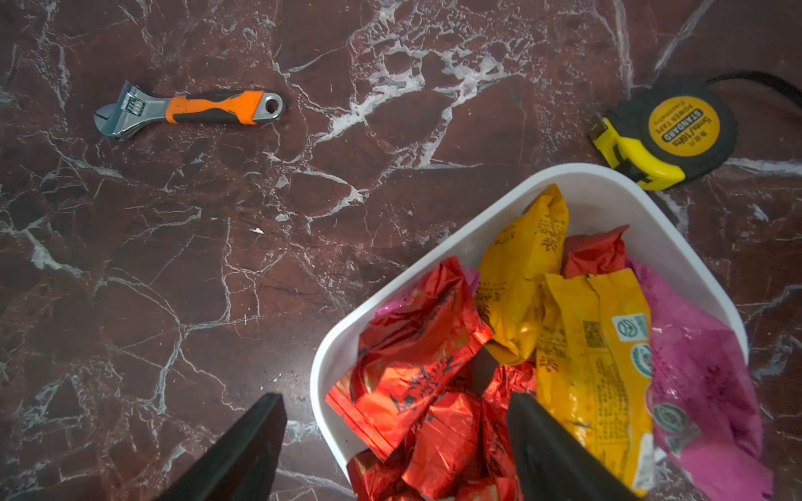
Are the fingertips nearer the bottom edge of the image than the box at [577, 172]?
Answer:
Yes
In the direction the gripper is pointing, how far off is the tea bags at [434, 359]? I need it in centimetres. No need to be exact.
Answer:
Approximately 6cm
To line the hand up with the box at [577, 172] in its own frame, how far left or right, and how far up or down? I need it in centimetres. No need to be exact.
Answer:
Right: 11cm / up: 5cm
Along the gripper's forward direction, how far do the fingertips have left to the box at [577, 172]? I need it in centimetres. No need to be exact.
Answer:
Approximately 11cm
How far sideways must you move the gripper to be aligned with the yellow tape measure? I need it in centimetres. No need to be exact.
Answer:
Right: 19cm
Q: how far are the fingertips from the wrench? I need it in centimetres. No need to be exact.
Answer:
Approximately 31cm
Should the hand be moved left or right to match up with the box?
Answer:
Right
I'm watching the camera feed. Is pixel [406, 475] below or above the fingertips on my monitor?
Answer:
Below
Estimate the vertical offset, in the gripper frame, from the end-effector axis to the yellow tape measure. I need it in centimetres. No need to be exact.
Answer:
Up: 7cm
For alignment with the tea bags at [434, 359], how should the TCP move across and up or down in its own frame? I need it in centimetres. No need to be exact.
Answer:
Right: 2cm / down: 5cm
